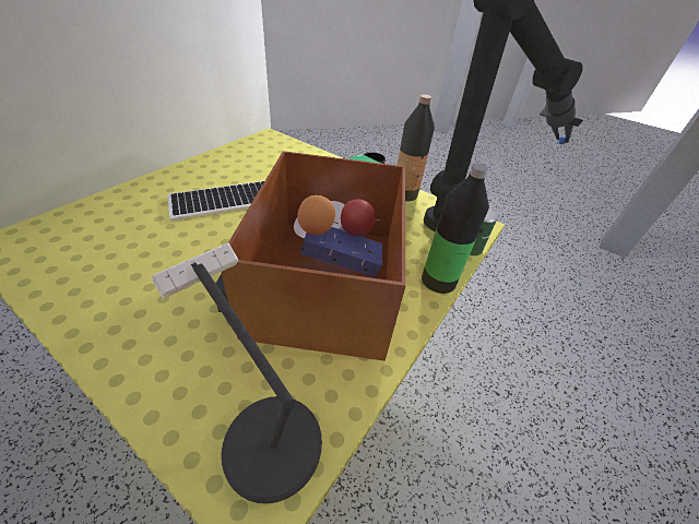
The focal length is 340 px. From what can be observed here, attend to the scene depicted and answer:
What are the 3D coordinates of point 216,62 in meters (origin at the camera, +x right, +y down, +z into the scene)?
(-0.443, -0.665, 1.148)

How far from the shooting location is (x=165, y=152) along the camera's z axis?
1142mm

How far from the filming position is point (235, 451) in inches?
20.86

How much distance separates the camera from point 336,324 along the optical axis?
24.57 inches

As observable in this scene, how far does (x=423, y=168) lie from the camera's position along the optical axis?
1061 millimetres

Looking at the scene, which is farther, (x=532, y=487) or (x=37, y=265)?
(x=532, y=487)

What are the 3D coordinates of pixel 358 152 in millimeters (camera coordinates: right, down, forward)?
(75, -887, 2778)

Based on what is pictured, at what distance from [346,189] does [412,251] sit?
0.245 metres

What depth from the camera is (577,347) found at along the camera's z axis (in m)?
1.523

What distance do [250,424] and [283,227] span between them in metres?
0.509

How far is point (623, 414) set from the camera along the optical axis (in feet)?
4.300

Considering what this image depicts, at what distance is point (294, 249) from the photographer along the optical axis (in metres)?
0.905

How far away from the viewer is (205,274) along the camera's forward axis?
0.384 meters

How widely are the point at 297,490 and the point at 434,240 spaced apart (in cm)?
54.0

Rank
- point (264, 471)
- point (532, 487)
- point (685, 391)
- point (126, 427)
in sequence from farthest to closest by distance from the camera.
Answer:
1. point (685, 391)
2. point (532, 487)
3. point (126, 427)
4. point (264, 471)

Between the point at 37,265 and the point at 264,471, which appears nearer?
the point at 264,471

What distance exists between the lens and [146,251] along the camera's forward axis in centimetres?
86.1

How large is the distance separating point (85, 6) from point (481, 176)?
39.41 inches

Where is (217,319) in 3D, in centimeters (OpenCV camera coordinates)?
(-27.9, 12.1, 72.8)

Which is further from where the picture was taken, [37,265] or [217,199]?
[217,199]

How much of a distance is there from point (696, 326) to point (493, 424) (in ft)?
4.155

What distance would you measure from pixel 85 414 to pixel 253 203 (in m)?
1.067

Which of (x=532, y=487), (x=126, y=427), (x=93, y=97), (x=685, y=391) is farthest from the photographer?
(x=685, y=391)
